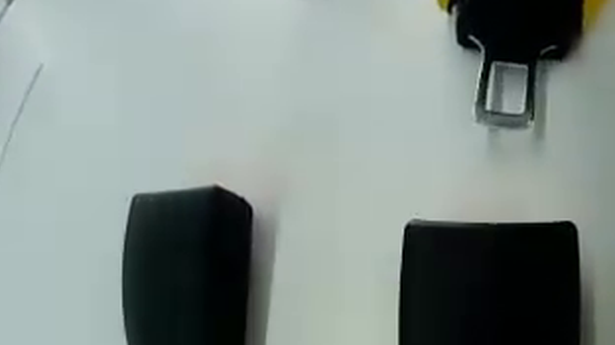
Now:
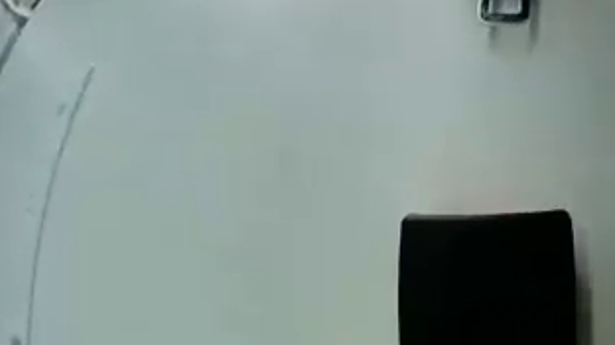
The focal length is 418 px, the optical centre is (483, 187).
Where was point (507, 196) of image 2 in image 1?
[245, 159]
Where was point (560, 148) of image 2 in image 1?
[295, 120]
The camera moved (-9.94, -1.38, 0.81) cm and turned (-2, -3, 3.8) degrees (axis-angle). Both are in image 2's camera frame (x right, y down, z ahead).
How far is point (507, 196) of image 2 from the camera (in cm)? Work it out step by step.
Same point in image 1: (245, 159)
Lens distortion: too large to triangulate
Estimated depth ≈ 14.9 cm
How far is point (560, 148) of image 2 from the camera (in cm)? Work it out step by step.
Same point in image 1: (295, 120)
Lens distortion: too large to triangulate
Estimated depth ≈ 15.3 cm
